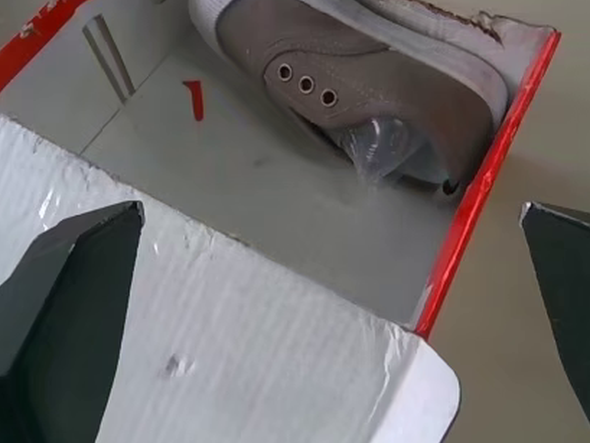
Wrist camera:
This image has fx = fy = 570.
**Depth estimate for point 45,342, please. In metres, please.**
That's 0.067m.

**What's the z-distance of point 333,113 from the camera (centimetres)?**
Looks like 24.4cm.

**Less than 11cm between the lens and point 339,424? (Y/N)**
N.

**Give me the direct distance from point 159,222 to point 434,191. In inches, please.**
Somewhere around 5.9in.

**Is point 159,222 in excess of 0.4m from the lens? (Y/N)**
N.

